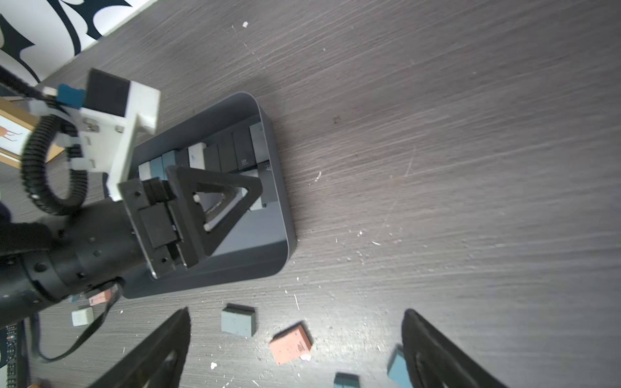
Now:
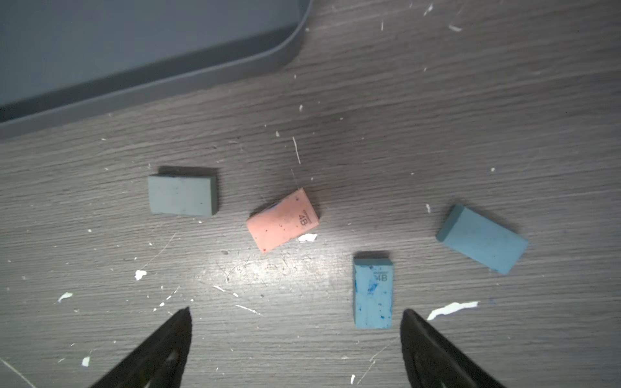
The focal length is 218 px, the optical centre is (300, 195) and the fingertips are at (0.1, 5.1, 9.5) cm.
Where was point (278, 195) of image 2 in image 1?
[287, 327]
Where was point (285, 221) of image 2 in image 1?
[289, 347]
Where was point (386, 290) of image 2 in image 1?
out of view
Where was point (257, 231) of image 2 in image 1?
[274, 350]
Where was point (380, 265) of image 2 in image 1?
[349, 386]
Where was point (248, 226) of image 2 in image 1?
[270, 347]
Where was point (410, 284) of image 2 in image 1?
out of view
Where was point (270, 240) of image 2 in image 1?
[282, 357]
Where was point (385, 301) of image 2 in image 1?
out of view
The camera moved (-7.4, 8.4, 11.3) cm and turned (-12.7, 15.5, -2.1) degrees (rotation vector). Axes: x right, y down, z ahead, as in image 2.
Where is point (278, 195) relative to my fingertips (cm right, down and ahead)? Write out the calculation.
In image 1: (287, 327)
Lens distortion: small, but non-square pixels can throw off triangulation
Estimated depth ≈ 15.0 cm
Right of the camera = (x - centre x) · depth / focal length = (278 - 300) · 15.0 / 218 = -1.5 cm
Down from the camera = (y - centre y) · depth / focal length = (195 - 195) · 15.0 / 218 = 0.0 cm
From the fingertips = (right, down, depth) - fingertips = (-1.5, 0.0, 15.0) - (0.1, 5.1, 9.5) = (-1.6, -5.1, 5.5) cm
Would the fingertips close on that exact spot? no
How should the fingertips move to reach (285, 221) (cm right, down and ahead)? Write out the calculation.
In image 1: (289, 347)
Lens distortion: small, but non-square pixels can throw off triangulation
Estimated depth ≈ 14.3 cm
Right of the camera = (x - centre x) · depth / focal length = (285 - 300) · 14.3 / 218 = -1.0 cm
Down from the camera = (y - centre y) · depth / focal length = (221 - 195) · 14.3 / 218 = 1.7 cm
From the fingertips = (right, down, depth) - fingertips = (-1.0, 1.7, 14.3) - (0.1, 5.1, 9.5) = (-1.1, -3.4, 4.8) cm
Would the fingertips close on that exact spot? no
